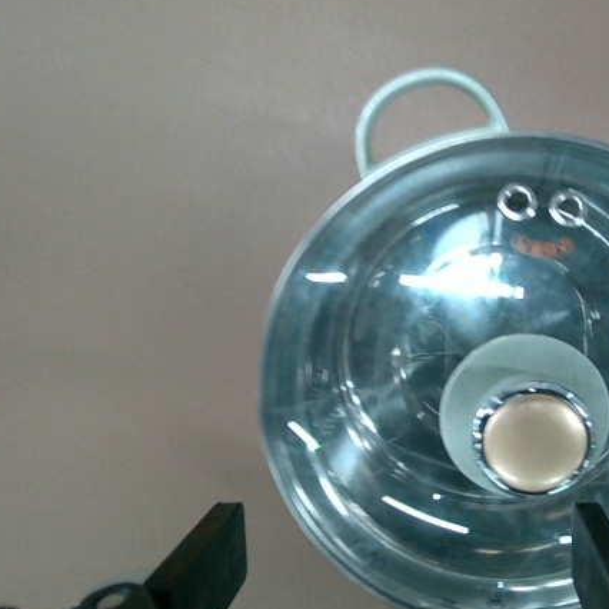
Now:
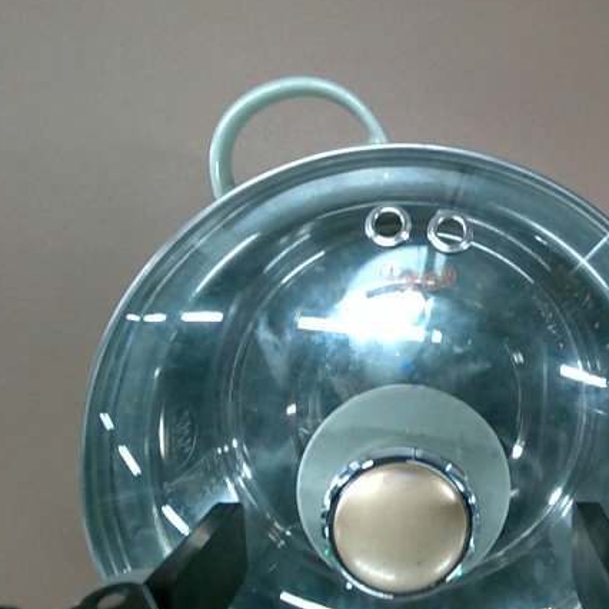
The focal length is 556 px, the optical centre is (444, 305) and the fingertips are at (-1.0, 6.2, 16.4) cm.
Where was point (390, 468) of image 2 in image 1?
[527, 398]
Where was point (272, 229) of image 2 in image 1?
[408, 200]
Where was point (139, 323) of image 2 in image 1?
[305, 276]
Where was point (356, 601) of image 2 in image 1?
[449, 509]
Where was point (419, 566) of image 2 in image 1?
[550, 472]
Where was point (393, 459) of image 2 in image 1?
[529, 391]
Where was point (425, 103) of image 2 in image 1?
[515, 78]
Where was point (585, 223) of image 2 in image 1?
out of view
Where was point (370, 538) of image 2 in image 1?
[513, 451]
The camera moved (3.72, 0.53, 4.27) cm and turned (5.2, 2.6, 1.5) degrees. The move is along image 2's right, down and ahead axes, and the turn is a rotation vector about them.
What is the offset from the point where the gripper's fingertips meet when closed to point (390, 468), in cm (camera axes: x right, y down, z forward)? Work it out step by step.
In image 1: (527, 398)
Lens distortion: small
Without the rotation = (527, 398) rotated by (-5.2, -2.6, -1.5) degrees = (506, 448)
Disparity in x = 506 - 390 = 116 px
Pixels from centre = 506 - 444 = 62 px
Depth = (focal length * move right - pixels from centre * move ahead) / disparity = (556 * 3.72 - 62 * 4.27) / 116 = (2068.32 - 264.74) / 116 = 1803.58 / 116 = 15.5 cm
Right of the camera = (x - centre x) * depth / focal length = (390 - 444) * 15.5 / 556 = -1.5 cm
Down from the camera = (y - centre y) * depth / focal length = (468 - 305) * 15.5 / 556 = 4.5 cm
Offset = (right, down, depth) - fingertips = (-1.5, 4.5, 15.5) - (-1.0, 6.2, 16.4) = (-0.5, -1.7, -0.9) cm
Between the fingers? maybe
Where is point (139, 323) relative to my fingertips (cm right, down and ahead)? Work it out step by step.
In image 1: (305, 276)
Lens distortion: small
Without the rotation = (305, 276) rotated by (-5.2, -2.6, -1.5) degrees = (278, 330)
Disparity in x = 278 - 139 = 139 px
Pixels from centre = 278 - 444 = -166 px
Depth = (focal length * move right - pixels from centre * move ahead) / disparity = (556 * 3.72 - (-166) * 4.27) / 139 = (2068.32 - (-708.82)) / 139 = 2777.14 / 139 = 20.0 cm
Right of the camera = (x - centre x) * depth / focal length = (139 - 444) * 20.0 / 556 = -11.0 cm
Down from the camera = (y - centre y) * depth / focal length = (323 - 305) * 20.0 / 556 = 0.6 cm
Offset = (right, down, depth) - fingertips = (-11.0, 0.6, 20.0) - (-1.0, 6.2, 16.4) = (-10.0, -5.6, 3.6) cm
Between the fingers? no
